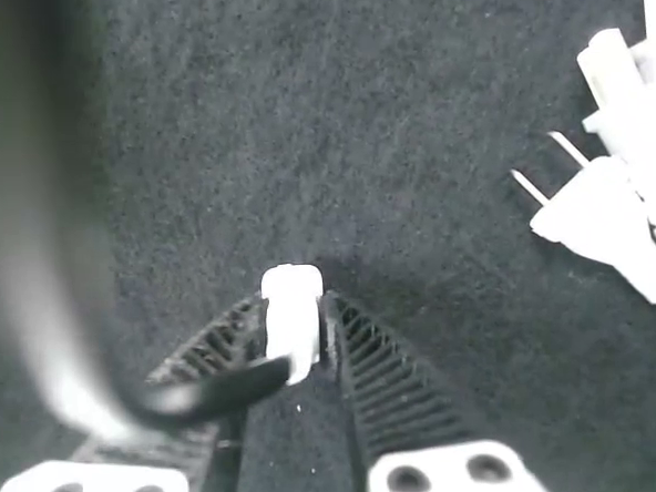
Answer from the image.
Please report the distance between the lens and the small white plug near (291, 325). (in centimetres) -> 11.9 centimetres
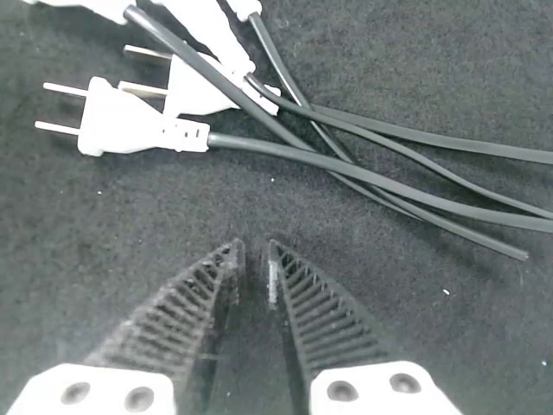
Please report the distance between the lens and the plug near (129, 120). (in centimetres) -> 12.6 centimetres
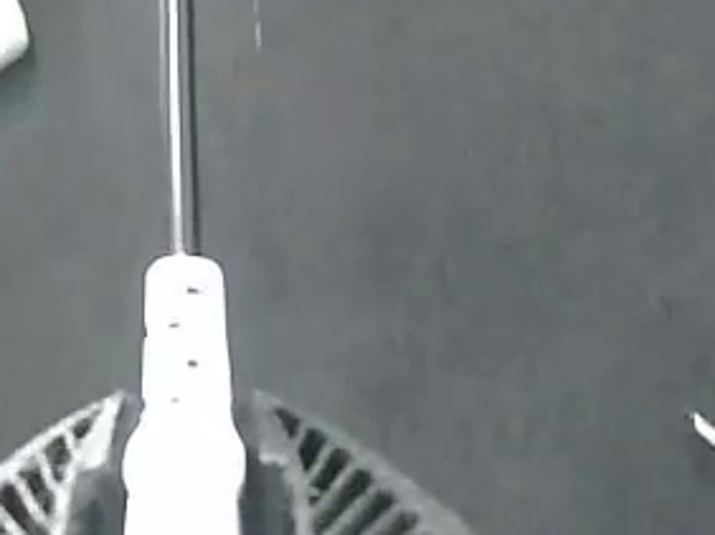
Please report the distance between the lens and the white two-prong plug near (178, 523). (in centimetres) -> 11.2 centimetres
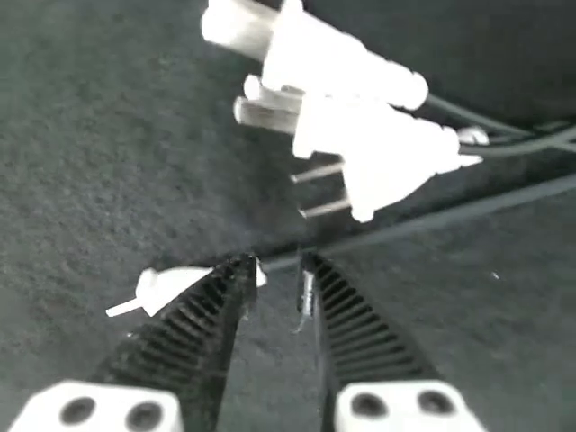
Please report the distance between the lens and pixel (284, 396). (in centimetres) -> 18.1 centimetres
